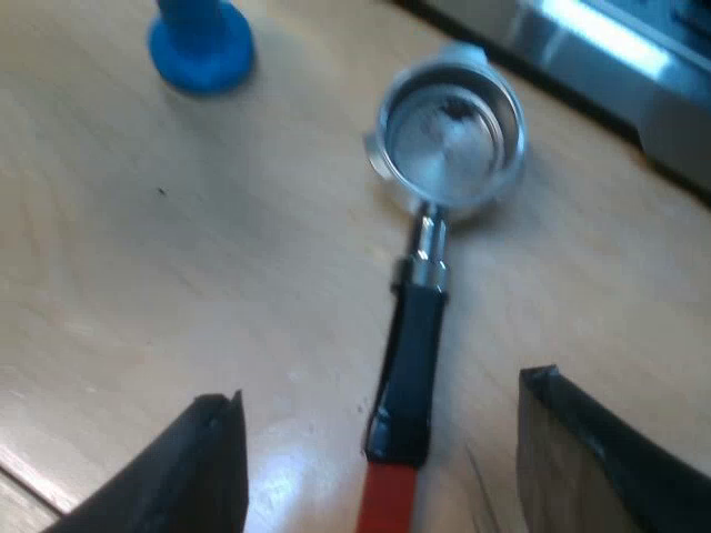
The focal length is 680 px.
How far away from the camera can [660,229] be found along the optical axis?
12.98 inches

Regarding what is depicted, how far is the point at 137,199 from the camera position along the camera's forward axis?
32.1 centimetres

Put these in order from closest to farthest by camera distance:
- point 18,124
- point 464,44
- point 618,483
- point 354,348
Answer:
point 618,483, point 354,348, point 18,124, point 464,44

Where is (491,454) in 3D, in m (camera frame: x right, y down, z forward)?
(0.055, 0.077, 0.297)

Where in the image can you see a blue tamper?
[200, 44]

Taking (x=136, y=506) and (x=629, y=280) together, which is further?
(x=629, y=280)

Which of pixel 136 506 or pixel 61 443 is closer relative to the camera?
pixel 136 506

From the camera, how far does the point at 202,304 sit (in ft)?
1.013

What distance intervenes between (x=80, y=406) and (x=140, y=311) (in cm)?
4.7

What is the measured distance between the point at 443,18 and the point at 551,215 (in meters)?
0.111

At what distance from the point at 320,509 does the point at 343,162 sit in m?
0.160

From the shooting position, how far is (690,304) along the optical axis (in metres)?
0.320

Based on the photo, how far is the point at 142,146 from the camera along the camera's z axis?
328mm

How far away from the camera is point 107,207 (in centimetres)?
31.9

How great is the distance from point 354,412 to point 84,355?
12.1 cm

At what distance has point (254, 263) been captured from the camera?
315 mm

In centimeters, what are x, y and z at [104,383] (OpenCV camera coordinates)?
(-11.3, 4.6, 29.8)

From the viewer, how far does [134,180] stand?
1.060 feet
